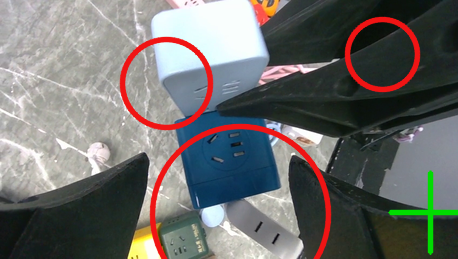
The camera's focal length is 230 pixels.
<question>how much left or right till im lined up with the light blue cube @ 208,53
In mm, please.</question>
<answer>1 mm left</answer>
